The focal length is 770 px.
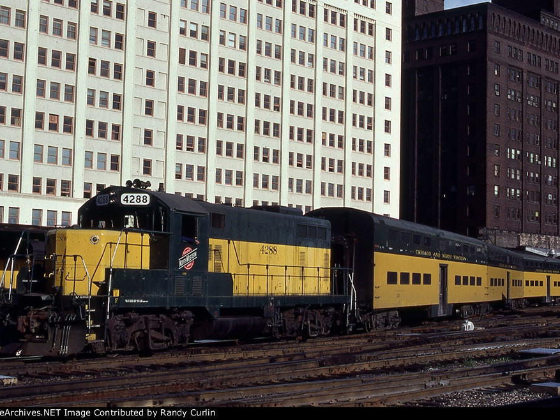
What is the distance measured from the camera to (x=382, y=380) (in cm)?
1569

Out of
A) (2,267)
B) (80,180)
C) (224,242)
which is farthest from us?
(80,180)

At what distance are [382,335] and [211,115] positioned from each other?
49076 mm

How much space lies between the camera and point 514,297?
52404mm

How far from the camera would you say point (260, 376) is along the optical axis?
53.6 ft

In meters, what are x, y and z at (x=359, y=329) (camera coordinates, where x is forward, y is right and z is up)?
(31.78, 3.28, -4.96)

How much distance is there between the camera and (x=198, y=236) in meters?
21.0

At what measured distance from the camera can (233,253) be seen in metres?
22.8

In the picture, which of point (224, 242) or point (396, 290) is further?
point (396, 290)

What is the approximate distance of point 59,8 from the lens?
64.6 metres

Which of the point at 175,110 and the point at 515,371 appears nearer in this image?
the point at 515,371

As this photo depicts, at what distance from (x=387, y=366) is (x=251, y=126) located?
197 ft

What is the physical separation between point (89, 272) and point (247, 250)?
5.74 metres

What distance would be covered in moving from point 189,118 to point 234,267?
170 ft

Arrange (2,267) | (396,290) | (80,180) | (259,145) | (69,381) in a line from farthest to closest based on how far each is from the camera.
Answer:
(259,145)
(80,180)
(2,267)
(396,290)
(69,381)

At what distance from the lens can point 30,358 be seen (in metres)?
20.9

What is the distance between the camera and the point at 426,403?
14249 mm

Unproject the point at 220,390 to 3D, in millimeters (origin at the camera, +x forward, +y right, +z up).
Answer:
(14061, -1087, -3314)

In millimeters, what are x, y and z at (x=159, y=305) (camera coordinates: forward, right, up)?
(19820, -3095, -2461)

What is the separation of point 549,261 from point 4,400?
2253 inches

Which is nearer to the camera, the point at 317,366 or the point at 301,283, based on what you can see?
the point at 317,366

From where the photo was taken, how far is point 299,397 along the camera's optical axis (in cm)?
1353

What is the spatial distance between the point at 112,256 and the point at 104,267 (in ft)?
1.39
